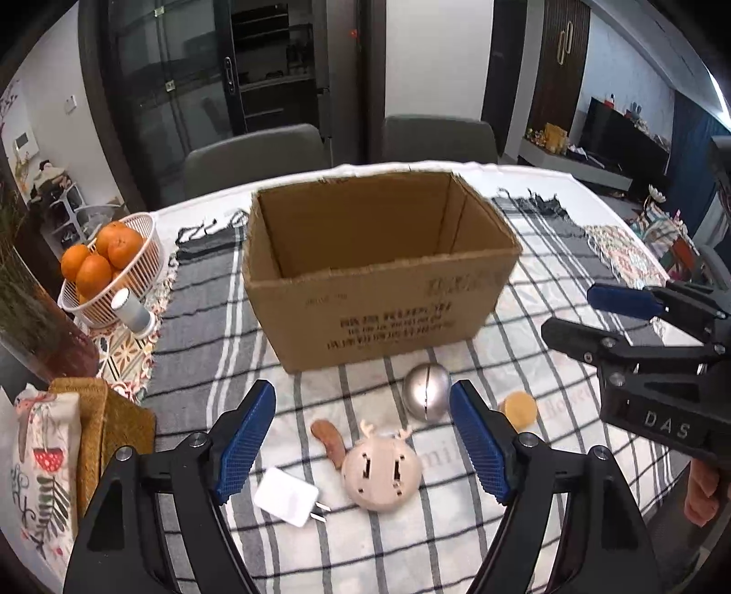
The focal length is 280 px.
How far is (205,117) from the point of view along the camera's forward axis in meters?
1.045

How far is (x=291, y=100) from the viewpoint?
8.009ft

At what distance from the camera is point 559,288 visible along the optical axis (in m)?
0.381

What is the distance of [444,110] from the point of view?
1.205 metres

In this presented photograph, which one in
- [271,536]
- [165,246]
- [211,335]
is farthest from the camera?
[165,246]

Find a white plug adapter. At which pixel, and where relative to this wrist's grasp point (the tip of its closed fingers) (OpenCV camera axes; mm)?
(287, 497), offset (-67, 133, 75)

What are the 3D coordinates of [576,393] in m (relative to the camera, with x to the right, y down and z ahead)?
(0.278, 0.107, 0.274)

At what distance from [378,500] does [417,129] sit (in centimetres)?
80.0

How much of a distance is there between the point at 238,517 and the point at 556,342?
307 millimetres

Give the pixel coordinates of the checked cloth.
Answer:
[539, 320]

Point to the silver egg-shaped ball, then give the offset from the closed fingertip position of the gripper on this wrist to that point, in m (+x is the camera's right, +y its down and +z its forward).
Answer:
(426, 392), offset (0.063, 0.045, 0.132)

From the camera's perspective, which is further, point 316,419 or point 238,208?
point 238,208

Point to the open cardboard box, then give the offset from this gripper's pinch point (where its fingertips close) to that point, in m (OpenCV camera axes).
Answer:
(379, 270), offset (0.012, -0.063, 0.063)

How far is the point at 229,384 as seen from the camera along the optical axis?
0.295 meters

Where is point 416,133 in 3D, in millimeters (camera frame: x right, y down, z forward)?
(148, -482, 644)

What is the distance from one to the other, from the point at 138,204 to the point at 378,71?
5.099 ft

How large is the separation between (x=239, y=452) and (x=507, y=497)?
82 mm

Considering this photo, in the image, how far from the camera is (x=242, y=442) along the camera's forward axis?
7.9cm

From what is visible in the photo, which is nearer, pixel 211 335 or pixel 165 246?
pixel 211 335

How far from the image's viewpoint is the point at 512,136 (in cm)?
223.1

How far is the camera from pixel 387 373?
1.003 ft

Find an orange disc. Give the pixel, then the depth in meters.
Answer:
(519,408), 0.236 meters
